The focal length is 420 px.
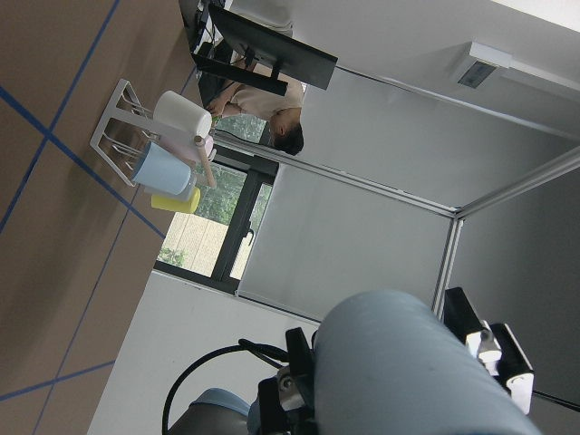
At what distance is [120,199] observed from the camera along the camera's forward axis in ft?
2.99

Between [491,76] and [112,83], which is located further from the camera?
[491,76]

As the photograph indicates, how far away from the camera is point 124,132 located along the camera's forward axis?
819 millimetres

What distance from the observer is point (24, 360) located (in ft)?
2.36

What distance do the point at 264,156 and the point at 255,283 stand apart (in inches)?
52.48

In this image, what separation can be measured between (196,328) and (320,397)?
2.23 meters

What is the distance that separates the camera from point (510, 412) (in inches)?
6.90

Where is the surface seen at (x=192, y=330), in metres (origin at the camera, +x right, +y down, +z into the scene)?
(-0.541, 0.611, 2.332)

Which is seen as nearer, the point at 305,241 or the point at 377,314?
the point at 377,314

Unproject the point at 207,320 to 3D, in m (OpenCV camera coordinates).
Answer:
(-0.465, 0.560, 2.351)

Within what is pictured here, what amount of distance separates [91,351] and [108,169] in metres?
0.49

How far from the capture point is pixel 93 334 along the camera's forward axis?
1.01 metres

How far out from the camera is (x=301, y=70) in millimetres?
1169

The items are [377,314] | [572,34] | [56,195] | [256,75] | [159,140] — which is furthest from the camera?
[572,34]

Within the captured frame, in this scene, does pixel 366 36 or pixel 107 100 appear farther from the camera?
pixel 366 36

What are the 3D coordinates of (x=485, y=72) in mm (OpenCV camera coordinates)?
(1143, -868, 2467)

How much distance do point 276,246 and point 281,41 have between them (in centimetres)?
179.5

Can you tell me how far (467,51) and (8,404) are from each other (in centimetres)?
261.5

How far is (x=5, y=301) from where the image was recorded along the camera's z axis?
61.1 centimetres

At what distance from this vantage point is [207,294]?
7.817 ft

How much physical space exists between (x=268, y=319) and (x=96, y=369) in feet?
4.40

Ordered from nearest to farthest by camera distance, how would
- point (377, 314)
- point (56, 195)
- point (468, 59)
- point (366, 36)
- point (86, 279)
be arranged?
point (377, 314) → point (56, 195) → point (86, 279) → point (468, 59) → point (366, 36)

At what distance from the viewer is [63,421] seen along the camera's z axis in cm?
99.8
